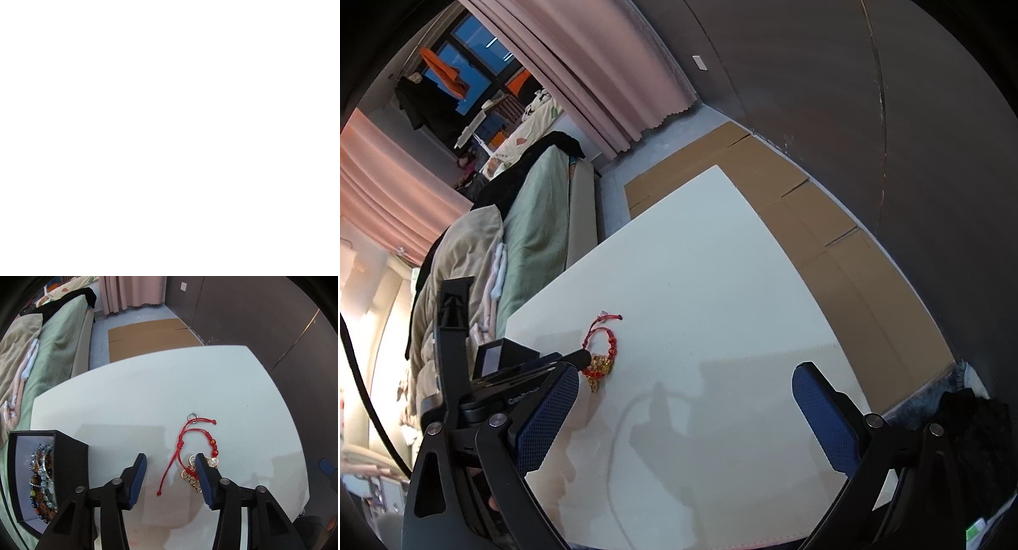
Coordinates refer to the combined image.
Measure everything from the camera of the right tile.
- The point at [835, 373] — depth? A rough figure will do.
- 14 cm
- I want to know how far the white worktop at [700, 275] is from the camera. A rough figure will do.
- 23 cm
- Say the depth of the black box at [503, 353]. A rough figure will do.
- 26 cm
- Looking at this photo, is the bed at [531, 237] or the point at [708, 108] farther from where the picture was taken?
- the point at [708, 108]
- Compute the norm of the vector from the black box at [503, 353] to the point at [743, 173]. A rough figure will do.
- 96 cm
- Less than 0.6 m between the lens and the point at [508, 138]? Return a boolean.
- false
